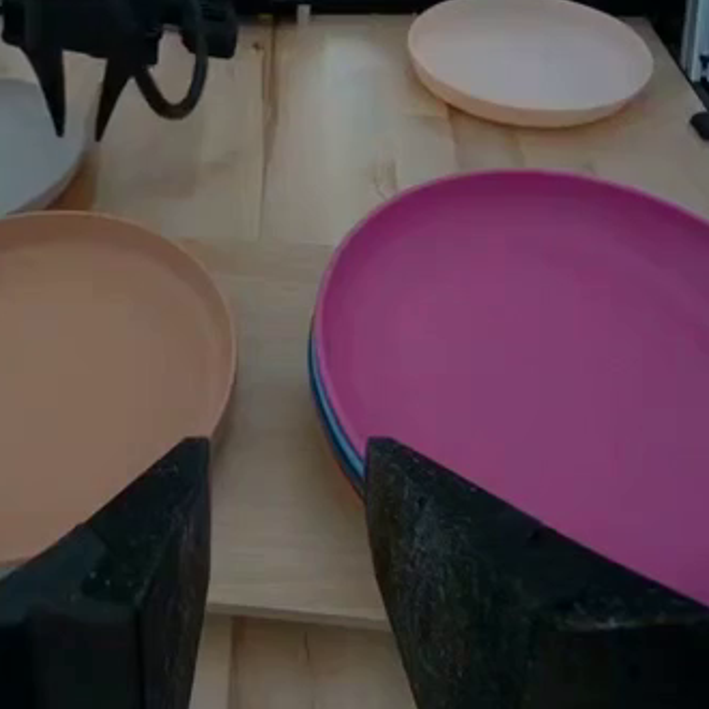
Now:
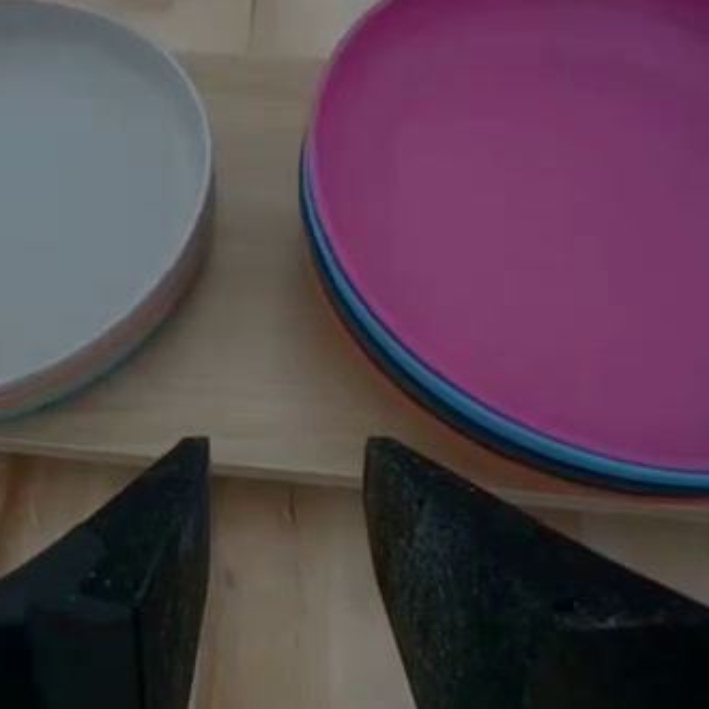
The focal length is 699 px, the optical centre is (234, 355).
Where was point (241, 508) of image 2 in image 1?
[259, 648]
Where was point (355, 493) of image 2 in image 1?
[364, 632]
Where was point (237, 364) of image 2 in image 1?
[256, 515]
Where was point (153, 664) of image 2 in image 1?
on the gripper
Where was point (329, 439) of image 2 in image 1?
[339, 584]
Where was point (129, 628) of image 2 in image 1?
on the gripper
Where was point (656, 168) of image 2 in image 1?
[610, 347]
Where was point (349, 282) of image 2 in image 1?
[353, 450]
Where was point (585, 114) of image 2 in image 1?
[547, 301]
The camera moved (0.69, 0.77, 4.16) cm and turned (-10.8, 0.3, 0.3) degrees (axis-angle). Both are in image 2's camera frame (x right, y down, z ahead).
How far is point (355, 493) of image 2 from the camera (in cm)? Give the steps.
In image 1: (364, 632)
Lens distortion: small
With the camera's turn undone = (364, 632) rotated by (10.8, -0.3, -0.3) degrees = (354, 488)
Parallax in y = 488 − 493 = -5 px, too small to triangulate
Depth by eye ≈ 26.4 cm
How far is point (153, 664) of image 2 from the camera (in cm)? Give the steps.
In image 1: it moves with the camera, so can't triangulate
Depth by eye ≈ 6.5 cm
